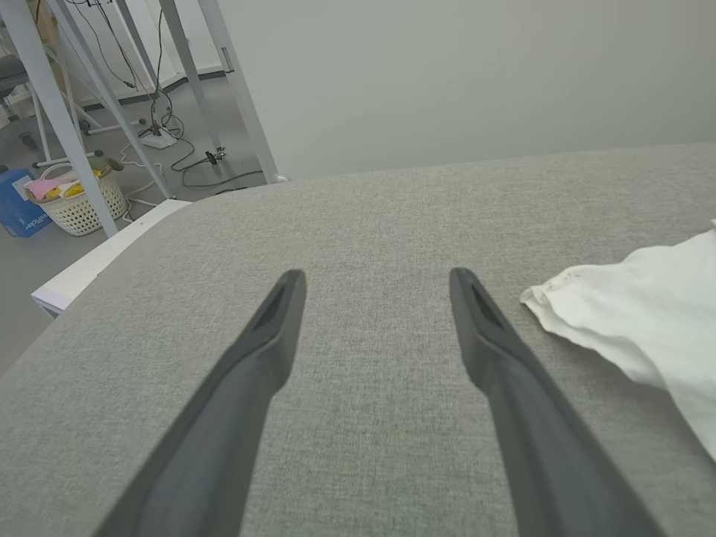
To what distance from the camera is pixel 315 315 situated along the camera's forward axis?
0.207 metres

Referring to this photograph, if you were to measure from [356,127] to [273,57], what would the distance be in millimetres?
153

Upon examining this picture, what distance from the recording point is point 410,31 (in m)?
0.451

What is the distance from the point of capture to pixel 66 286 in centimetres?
64.3

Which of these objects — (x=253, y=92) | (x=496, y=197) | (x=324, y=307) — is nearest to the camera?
(x=324, y=307)

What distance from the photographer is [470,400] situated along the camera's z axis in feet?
0.500

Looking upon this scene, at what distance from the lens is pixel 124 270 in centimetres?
30.6

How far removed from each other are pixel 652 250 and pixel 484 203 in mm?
105

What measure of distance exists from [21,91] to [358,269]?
8.730 feet

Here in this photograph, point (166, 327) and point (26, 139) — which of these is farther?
point (26, 139)

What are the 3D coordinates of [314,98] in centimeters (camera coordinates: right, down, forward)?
(-6.5, -25.5, 53.7)

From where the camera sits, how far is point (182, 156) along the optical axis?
60.87 inches

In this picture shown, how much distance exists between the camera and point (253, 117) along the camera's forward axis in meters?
0.579

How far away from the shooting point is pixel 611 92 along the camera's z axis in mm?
451

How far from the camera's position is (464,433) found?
14.4 centimetres

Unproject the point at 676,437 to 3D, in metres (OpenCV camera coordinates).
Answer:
(0.115, 0.061, 0.126)

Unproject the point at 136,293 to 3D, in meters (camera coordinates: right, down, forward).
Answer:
(-0.165, 0.019, 0.270)

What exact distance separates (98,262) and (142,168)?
0.994 metres

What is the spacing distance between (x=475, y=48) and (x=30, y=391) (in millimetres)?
554

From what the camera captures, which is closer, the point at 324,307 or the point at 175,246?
the point at 324,307

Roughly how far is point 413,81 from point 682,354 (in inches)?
18.23

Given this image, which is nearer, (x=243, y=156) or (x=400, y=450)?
(x=400, y=450)

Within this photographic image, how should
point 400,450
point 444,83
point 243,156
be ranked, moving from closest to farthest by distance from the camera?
point 400,450 < point 444,83 < point 243,156
